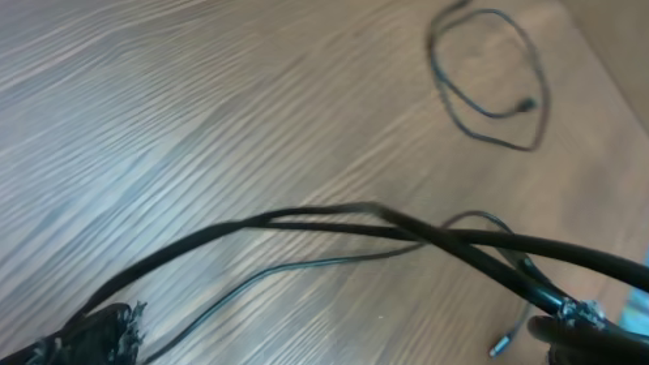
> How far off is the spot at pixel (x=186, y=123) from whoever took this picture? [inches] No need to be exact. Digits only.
15
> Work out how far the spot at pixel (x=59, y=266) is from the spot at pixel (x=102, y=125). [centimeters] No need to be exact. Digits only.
12
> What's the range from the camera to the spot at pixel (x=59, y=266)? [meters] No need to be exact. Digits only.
0.33
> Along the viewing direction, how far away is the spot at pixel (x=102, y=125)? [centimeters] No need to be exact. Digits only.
36
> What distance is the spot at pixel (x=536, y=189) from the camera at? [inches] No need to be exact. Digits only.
22
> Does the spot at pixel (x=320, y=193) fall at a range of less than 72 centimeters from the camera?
Yes.
